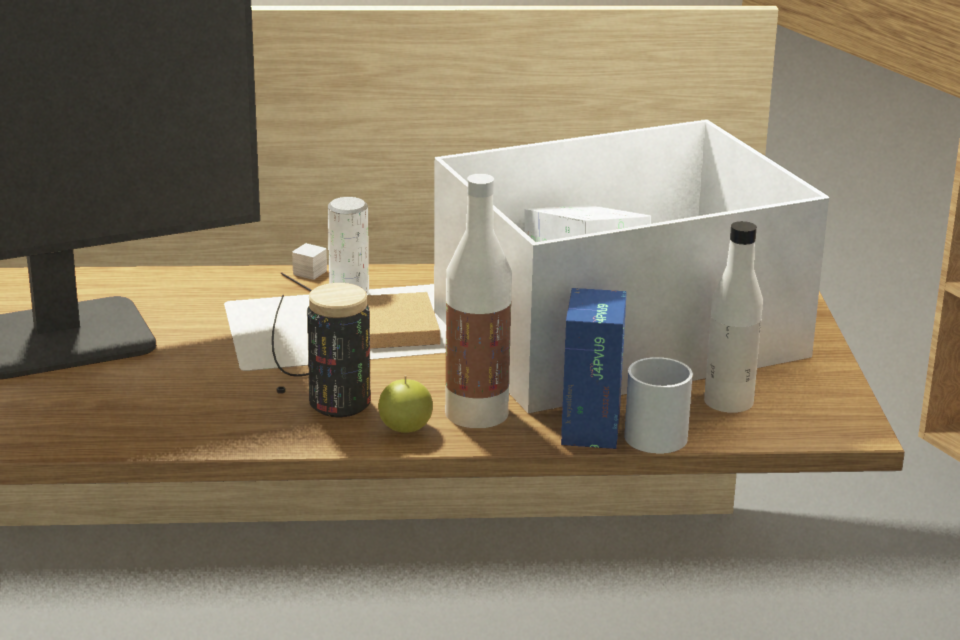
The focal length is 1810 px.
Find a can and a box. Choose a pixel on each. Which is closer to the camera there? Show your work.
Can: at (348, 242), depth ≈ 239.9 cm
Box: at (593, 367), depth ≈ 205.5 cm
Compare the depths: 205.5 < 239.9
Answer: box
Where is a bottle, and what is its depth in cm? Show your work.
Location: (478, 317)
Edge pixels: (477, 427), (480, 174)
Span in pixels = √((480 − 477)² + (427 − 174)²) = 253 px
Actual span ≈ 30.7 cm
Distance from the camera = focal length × actual span / span in pixels = 1810 × 30.7 / 253 = 219.6 cm
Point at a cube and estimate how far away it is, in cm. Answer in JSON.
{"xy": [309, 261], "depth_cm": 249.7}
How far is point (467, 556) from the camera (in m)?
3.05
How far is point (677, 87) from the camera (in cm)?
283.1
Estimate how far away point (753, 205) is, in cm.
237.7
